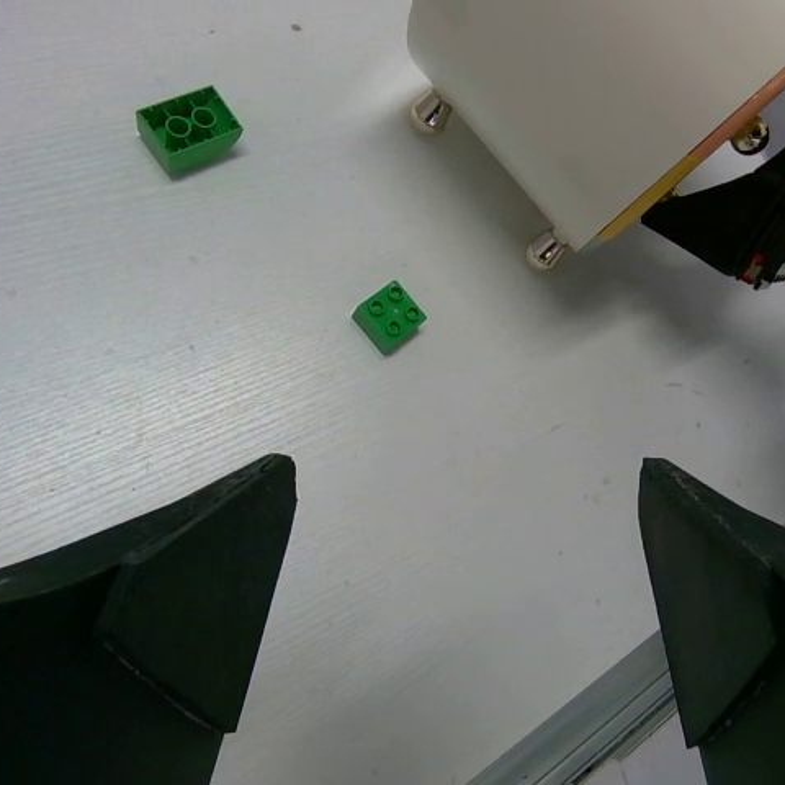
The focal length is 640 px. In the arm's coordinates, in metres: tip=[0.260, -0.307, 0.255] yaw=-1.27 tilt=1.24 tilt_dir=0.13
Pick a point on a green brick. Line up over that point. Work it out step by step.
Green brick: at (188, 130)
Spot straight below the gripper: (289, 549)
Error right in the picture ≈ -0.084 m
Error up in the picture ≈ 0.229 m
Picture right, in the arm's axes = (cos(yaw), sin(yaw)) = (cos(-1.27), sin(-1.27)) = (0.296, -0.955)
Picture up, in the arm's axes = (-sin(yaw), cos(yaw)) = (0.955, 0.296)
Move = error right × picture right + error up × picture up = -0.084 × (0.296, -0.955) + 0.229 × (0.955, 0.296) = (0.194, 0.148) m
New position = tip + move = (0.260, -0.307) + (0.194, 0.148) = (0.454, -0.159) m
Distance to move = √(0.194² + 0.148²) = 0.244 m
Already lined up (within 0.02 m)? 0.244 ≥ 0.02, so no
